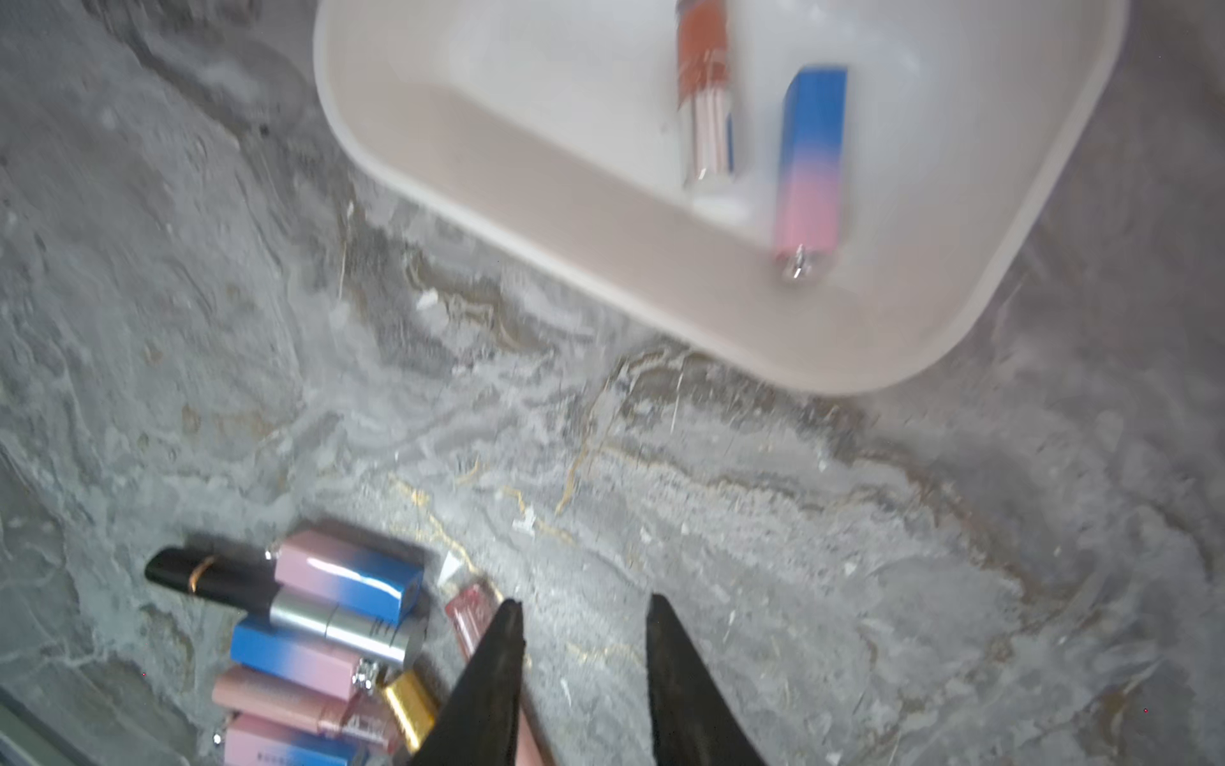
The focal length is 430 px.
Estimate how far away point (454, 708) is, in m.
0.065
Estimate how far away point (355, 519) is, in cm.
23.8
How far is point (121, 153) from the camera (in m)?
0.249
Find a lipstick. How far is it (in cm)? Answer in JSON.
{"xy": [198, 572], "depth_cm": 23.3}
